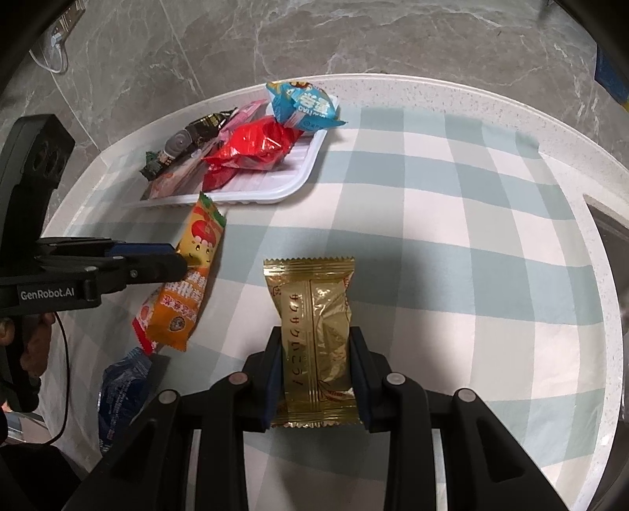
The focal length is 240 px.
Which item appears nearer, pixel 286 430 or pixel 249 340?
pixel 286 430

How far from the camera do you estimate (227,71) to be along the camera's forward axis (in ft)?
0.821

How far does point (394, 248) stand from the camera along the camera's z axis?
0.162 metres

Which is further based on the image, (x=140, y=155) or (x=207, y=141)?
(x=140, y=155)

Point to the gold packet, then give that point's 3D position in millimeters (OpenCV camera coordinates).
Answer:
[315,334], at (0, 30, 110)

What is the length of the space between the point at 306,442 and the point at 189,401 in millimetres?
79

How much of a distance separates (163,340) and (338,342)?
0.123 metres

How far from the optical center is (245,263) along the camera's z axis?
0.181 metres

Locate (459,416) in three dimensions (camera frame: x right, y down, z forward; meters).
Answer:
(0.045, 0.045, 0.055)

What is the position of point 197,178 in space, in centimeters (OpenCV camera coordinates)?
(-12.9, -10.1, 23.0)

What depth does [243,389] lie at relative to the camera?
0.233 feet

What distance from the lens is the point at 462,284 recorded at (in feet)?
0.458

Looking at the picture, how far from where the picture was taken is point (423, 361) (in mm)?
123

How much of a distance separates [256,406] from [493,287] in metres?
0.159

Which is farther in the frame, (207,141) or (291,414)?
(207,141)

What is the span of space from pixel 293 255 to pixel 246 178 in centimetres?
11.7

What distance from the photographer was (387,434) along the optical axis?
0.350ft

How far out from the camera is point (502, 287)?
0.430 ft
